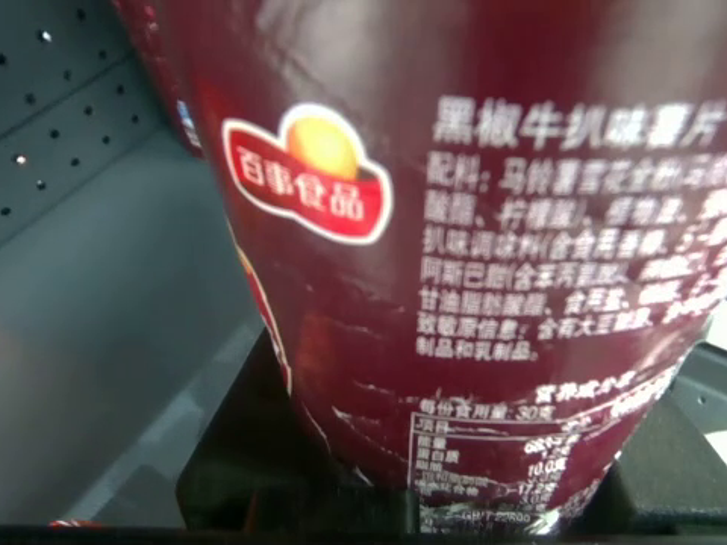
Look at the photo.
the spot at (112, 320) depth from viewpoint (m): 0.29
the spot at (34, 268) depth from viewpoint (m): 0.31
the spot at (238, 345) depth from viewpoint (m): 0.28
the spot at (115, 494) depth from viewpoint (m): 0.24
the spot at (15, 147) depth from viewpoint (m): 0.30
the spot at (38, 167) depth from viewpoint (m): 0.31
